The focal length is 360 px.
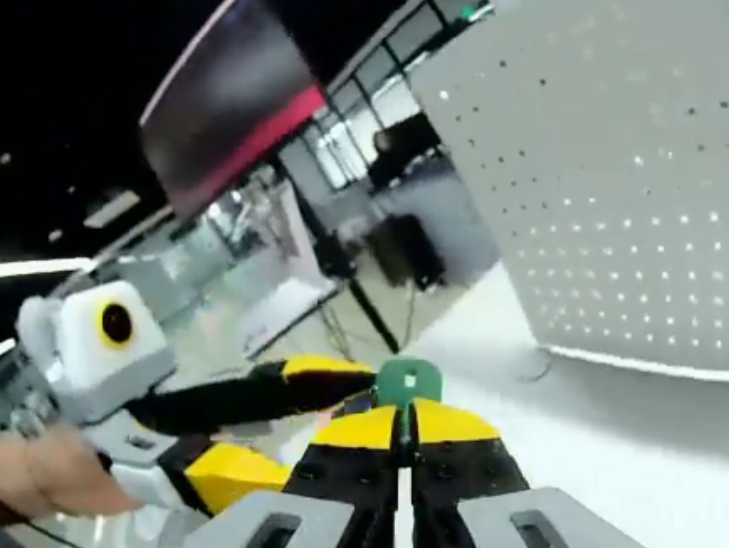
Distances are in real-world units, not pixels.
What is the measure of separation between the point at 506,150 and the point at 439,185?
87.53 inches

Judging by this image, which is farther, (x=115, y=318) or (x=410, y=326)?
(x=410, y=326)

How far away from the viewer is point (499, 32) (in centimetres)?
21.0

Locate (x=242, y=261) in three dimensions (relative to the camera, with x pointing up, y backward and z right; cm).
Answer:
(14.7, -471.2, -167.8)

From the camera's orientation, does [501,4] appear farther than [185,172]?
Yes

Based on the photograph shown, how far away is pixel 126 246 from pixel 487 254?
534.9 centimetres

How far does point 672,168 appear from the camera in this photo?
0.167 metres

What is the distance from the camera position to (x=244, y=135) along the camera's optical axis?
0.665 metres

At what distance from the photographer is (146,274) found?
15.940 ft

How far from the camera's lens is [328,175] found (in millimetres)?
5644

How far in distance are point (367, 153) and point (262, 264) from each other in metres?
2.462

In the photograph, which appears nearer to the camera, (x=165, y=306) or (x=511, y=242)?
(x=511, y=242)

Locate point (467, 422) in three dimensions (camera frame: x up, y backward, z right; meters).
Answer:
(-0.044, -0.095, 0.029)

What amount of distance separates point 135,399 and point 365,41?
16.342ft

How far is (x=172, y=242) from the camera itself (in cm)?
496.3

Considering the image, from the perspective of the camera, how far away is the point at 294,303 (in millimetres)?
841

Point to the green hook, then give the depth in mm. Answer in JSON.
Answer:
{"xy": [402, 382], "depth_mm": 135}

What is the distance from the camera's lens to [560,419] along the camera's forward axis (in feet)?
1.022
